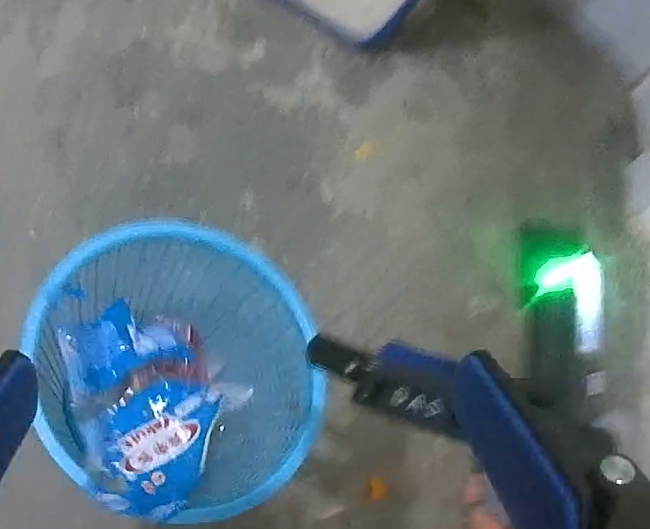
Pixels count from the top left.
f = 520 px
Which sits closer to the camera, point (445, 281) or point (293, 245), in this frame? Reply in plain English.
The closer one is point (293, 245).
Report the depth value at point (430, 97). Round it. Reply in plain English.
I'd estimate 105 cm.
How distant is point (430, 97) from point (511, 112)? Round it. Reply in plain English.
Somewhere around 30 cm.
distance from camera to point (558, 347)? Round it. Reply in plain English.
Roughly 20 cm.
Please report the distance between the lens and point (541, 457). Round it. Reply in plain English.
8 cm, roughly.
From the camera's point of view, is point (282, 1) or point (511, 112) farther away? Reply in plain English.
I think point (511, 112).
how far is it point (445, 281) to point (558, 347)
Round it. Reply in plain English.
My estimate is 64 cm.
